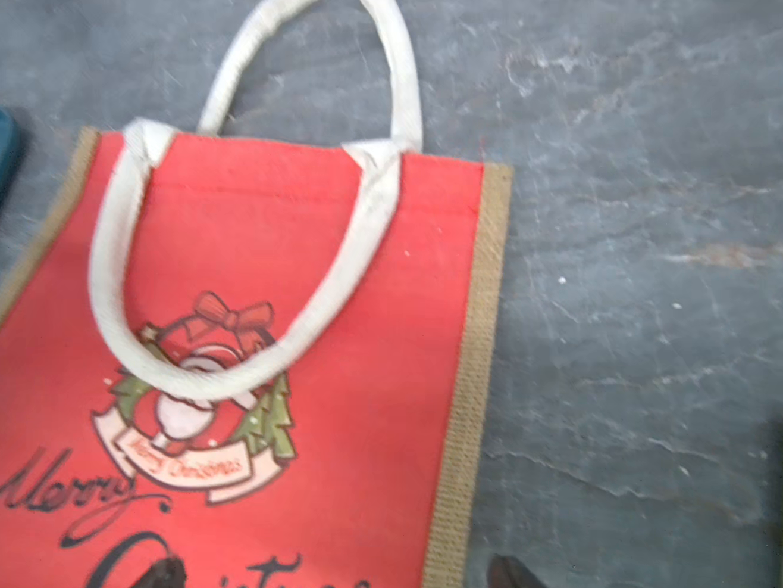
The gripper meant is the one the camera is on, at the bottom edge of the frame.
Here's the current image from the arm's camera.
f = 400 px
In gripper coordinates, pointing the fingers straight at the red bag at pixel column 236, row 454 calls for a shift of 1.9 in to the left and 1.2 in down.
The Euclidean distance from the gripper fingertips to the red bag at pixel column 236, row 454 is 3.8 in.
